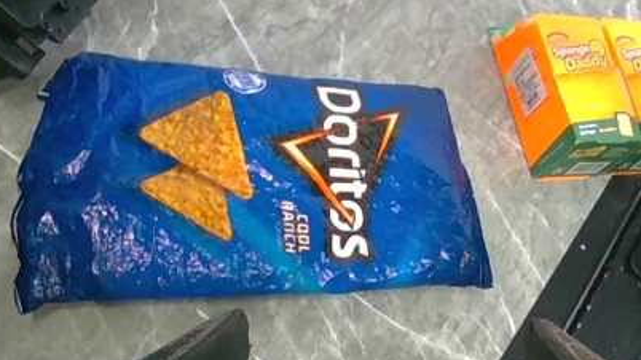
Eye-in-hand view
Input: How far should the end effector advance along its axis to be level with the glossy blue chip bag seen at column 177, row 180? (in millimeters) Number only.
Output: 201
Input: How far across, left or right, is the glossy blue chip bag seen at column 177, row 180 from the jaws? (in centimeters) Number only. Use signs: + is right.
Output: -14.3
